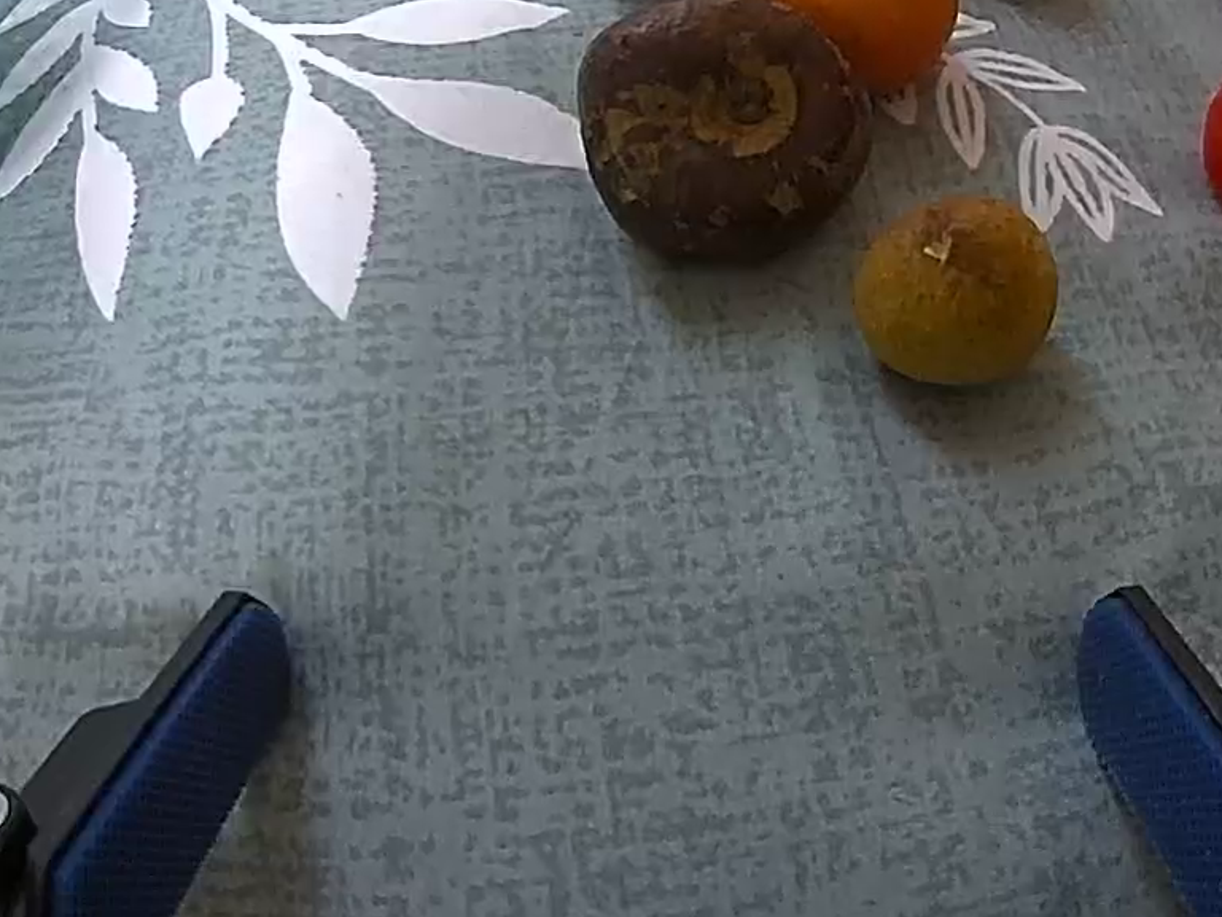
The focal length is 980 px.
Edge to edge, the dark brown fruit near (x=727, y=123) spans 4 cm.
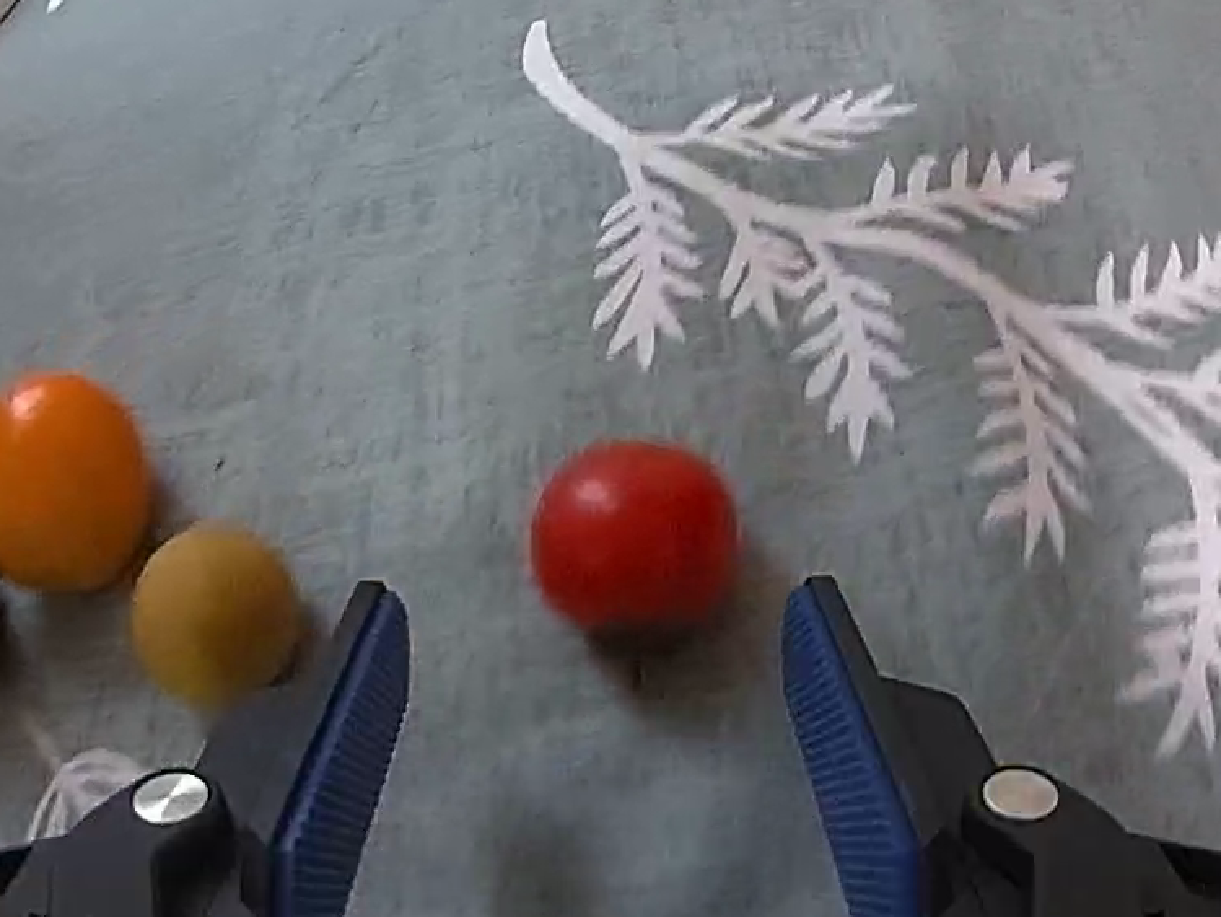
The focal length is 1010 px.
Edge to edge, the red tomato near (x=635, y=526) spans 3 cm.
